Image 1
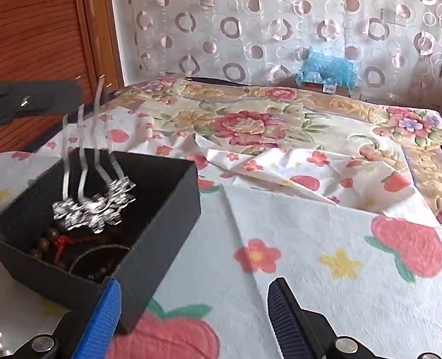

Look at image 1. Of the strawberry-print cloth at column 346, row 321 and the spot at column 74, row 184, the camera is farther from the spot at column 74, row 184.
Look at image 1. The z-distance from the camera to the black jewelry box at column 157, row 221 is 0.187 meters.
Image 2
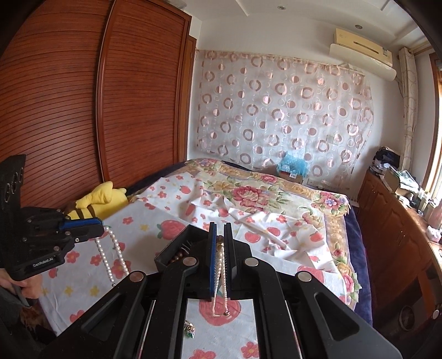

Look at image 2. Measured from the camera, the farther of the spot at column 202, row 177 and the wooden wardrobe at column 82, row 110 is the spot at column 202, row 177.
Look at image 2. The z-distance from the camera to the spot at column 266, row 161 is 2.106 meters.
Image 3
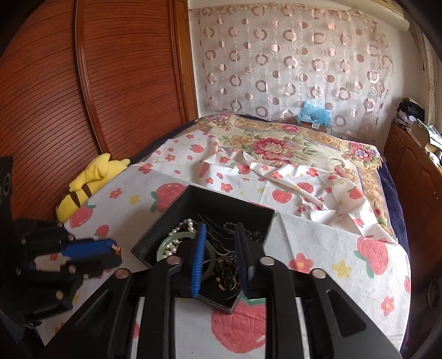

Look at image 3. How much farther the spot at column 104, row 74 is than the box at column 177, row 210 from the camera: 0.335 meters.
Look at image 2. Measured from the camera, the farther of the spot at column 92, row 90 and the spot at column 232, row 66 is the spot at column 232, row 66.
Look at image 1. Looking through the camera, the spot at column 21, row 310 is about 0.185 meters away.
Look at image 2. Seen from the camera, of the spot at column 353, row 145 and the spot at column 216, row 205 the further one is the spot at column 353, row 145.
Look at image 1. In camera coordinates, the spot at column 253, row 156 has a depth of 0.874 meters.
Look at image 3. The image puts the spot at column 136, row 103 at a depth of 0.838 meters.
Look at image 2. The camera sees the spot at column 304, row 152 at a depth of 1.865 meters.
